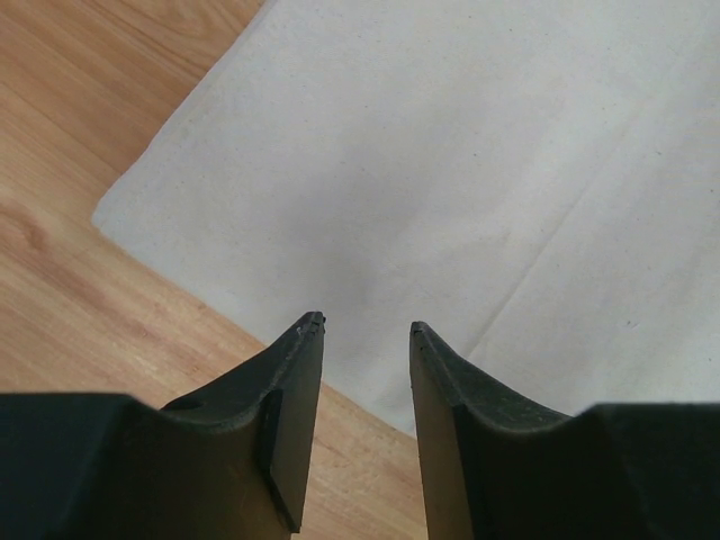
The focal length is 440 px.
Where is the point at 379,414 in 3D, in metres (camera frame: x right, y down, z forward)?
(0.006, 0.067, 0.210)

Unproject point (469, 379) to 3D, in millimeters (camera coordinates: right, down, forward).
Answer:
(22, 22, 93)

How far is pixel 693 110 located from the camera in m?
0.223

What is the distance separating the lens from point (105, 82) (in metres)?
0.179

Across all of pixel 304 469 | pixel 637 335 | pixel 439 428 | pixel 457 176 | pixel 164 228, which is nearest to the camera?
pixel 439 428

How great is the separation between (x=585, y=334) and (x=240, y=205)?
18.4cm

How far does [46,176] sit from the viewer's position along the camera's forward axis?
6.99 inches

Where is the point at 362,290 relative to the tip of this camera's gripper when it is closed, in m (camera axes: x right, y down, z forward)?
(-0.001, -0.011, 0.055)

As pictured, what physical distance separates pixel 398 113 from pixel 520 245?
3.44 inches

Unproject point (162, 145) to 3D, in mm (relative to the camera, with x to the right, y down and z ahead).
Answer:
(-86, -54, 183)

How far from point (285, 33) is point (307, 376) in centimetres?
15.3

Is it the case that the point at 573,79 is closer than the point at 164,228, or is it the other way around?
the point at 164,228

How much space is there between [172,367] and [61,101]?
11.9cm

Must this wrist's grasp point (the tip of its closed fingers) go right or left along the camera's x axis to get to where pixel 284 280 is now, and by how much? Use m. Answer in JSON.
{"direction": "left", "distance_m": 0.036}

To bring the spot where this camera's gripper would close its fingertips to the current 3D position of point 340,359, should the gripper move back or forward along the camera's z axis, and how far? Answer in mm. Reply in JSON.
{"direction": "forward", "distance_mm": 55}

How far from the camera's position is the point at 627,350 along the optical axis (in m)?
0.234

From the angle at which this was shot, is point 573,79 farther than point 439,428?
Yes

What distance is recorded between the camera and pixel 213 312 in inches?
7.62

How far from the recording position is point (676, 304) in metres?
0.233

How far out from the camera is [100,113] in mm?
179

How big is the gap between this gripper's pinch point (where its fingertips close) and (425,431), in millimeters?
51

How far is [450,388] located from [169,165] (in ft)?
0.509

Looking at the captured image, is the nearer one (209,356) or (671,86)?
(209,356)

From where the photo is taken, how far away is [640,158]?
225 mm

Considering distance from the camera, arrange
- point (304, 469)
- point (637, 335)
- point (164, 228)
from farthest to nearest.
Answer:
point (637, 335) → point (164, 228) → point (304, 469)

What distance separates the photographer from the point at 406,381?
0.211m

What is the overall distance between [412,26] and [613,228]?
14.2 cm
